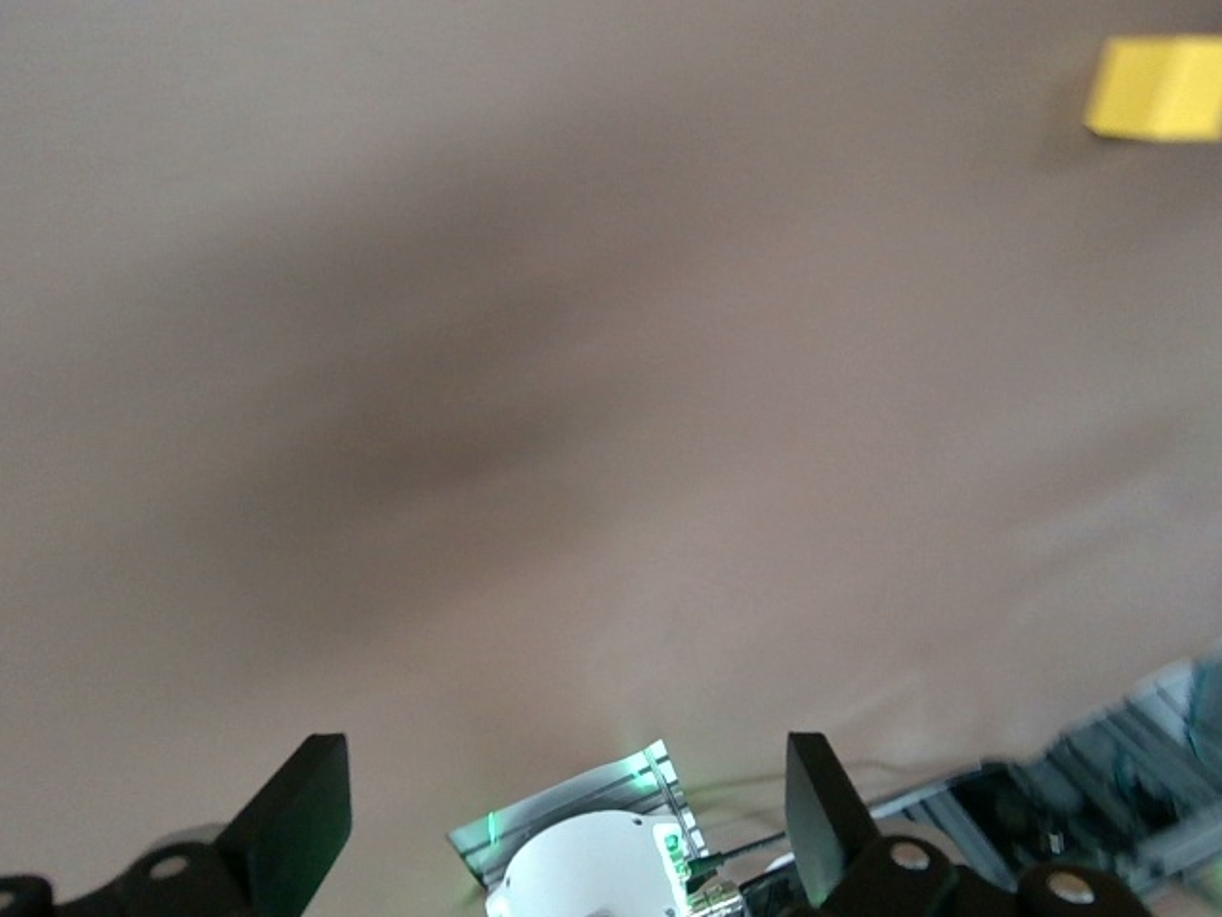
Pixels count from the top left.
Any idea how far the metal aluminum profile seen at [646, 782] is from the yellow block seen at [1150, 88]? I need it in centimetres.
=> 61.3
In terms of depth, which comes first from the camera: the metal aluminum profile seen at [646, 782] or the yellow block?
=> yellow block
